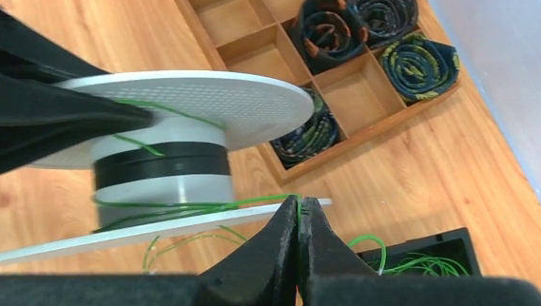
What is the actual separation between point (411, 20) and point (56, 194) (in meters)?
0.448

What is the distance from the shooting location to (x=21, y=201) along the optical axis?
1.528 ft

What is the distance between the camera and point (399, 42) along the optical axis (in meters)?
0.491

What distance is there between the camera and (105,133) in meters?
0.212

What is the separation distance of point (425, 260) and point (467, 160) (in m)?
0.160

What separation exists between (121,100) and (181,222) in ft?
0.211

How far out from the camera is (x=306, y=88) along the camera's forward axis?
1.510ft

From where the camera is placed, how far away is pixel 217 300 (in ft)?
0.135

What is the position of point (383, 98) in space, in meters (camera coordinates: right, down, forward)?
(0.145, -0.070, 0.511)

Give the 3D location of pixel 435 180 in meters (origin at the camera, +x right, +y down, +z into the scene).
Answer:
(0.213, 0.035, 0.504)

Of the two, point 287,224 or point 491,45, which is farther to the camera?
point 491,45

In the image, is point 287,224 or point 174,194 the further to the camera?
point 174,194

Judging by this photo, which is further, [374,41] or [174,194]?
[374,41]

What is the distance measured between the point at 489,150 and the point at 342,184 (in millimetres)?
212

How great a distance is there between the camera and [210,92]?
20.4cm

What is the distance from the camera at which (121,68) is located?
0.516 meters

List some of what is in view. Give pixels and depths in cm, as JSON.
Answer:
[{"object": "black bin", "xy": [424, 241], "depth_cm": 40.2}, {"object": "spool hub", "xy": [164, 177], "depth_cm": 23.0}]

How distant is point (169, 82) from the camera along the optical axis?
0.608 feet
